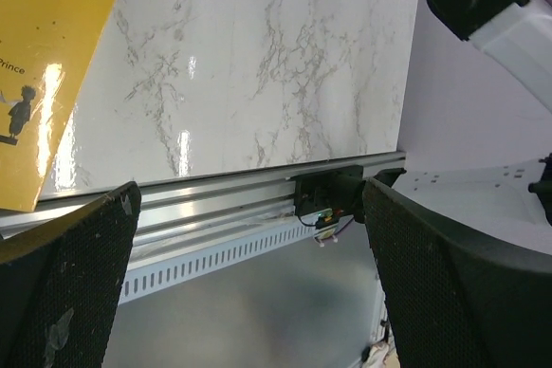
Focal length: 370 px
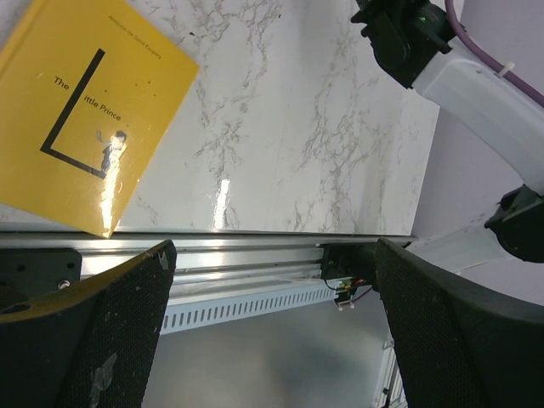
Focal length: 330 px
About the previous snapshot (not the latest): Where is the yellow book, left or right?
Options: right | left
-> left
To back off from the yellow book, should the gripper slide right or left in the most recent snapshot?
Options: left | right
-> right
